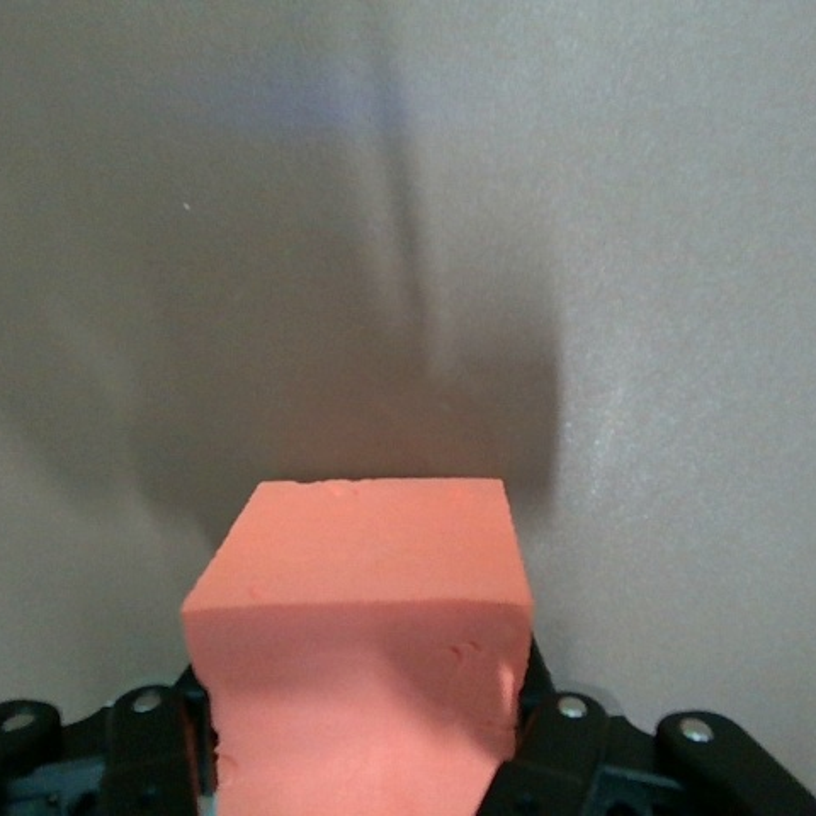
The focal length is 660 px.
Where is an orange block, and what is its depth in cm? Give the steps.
Pixel: (359, 611)
Opposite edges: (189, 647), (529, 647)
Size in pixels = 529 - 189 = 340 px
Actual size ~ 5.8 cm
Distance from the camera = focal length * actual size / size in pixels = 660 * 5.8 / 340 = 11.3 cm
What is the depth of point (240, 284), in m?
0.156
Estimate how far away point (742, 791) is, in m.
0.088
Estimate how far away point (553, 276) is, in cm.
15.2
